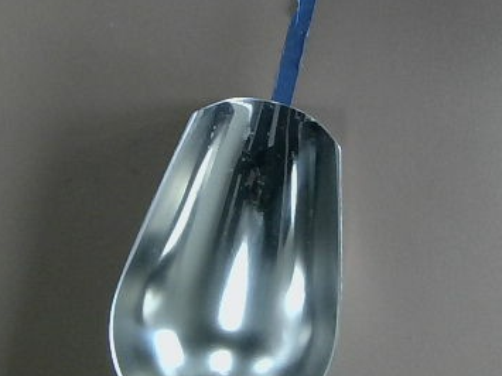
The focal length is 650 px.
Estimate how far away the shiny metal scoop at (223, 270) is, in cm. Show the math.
True size ≈ 9.7 cm
Edges: (127, 263), (340, 280)
Apparent size = √((340 - 127)² + (280 - 263)²) = 214 px
Distance = focal length · true size / apparent size = 650 · 9.7 / 214 = 29.5 cm
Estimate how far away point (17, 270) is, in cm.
32.1
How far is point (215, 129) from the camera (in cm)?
30.4
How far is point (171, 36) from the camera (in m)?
0.320
